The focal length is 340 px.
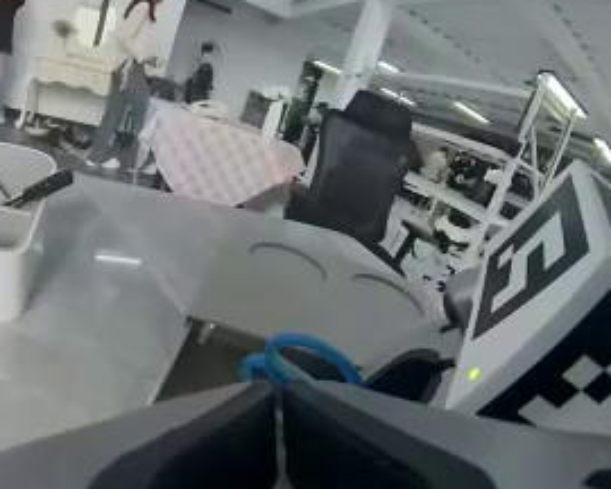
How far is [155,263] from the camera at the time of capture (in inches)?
13.10

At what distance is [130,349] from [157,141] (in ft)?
4.136

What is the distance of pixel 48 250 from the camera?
0.909 feet

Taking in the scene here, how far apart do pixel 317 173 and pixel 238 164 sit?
14.75 inches

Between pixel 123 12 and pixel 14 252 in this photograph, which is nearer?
pixel 14 252

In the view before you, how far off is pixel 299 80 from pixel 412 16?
2505 mm

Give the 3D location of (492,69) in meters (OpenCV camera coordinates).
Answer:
(2.630, -2.332, 4.062)

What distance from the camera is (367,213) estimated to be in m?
1.639

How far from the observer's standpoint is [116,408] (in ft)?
0.606

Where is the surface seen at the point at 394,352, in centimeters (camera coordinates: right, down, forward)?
(5.4, 6.5, 20.1)

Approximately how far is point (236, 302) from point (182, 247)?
16.2 cm

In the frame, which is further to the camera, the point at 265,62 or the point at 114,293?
the point at 265,62

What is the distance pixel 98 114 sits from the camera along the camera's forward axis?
304.8 centimetres

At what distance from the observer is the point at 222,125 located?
139.6 centimetres

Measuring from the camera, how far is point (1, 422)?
0.452 feet

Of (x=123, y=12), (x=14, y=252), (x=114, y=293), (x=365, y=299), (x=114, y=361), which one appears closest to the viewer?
(x=14, y=252)

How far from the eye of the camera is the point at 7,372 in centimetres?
16.4

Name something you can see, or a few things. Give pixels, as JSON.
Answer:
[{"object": "blue scissors handle", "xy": [299, 354]}]
